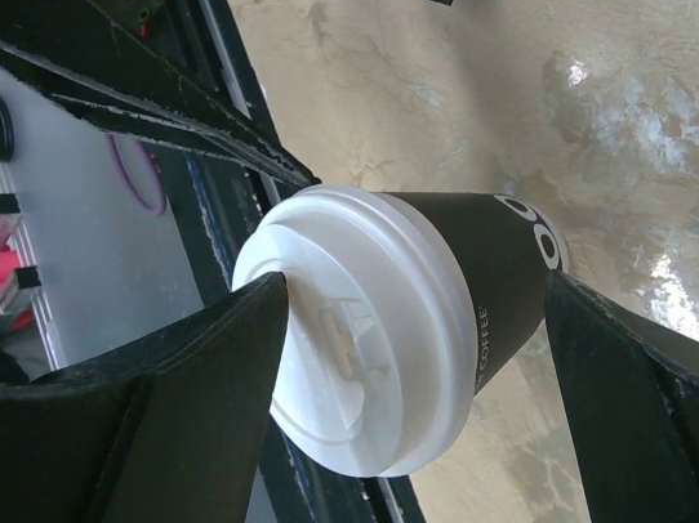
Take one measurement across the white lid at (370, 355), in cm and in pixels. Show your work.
True size: about 8.4 cm
Edges: (321, 187), (406, 473)
Apparent size = sqrt((406 - 321)^2 + (473 - 187)^2) = 298 px
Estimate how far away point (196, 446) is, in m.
0.09
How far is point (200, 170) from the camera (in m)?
0.39
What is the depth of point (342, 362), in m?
0.14
